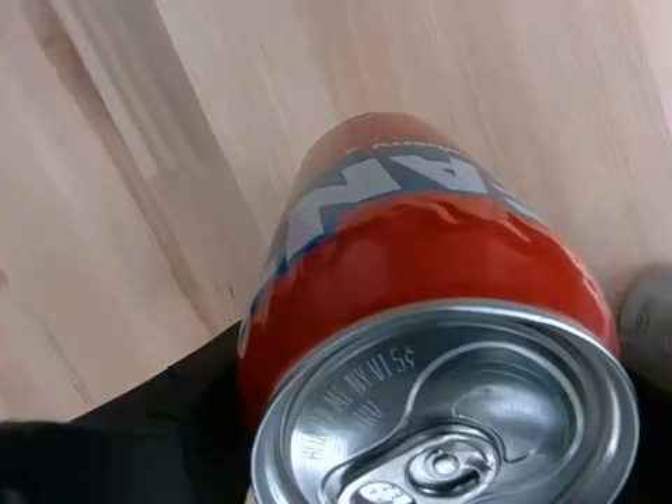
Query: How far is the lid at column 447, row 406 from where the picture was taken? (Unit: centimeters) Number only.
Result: 6
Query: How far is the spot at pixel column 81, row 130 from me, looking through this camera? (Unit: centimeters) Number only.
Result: 25
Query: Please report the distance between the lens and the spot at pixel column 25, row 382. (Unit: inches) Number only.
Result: 11
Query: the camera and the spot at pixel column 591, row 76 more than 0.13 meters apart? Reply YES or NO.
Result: YES.
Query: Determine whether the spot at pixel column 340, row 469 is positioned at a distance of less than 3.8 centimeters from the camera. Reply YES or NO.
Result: NO.
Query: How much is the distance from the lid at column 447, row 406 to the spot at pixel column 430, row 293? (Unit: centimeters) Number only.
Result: 2
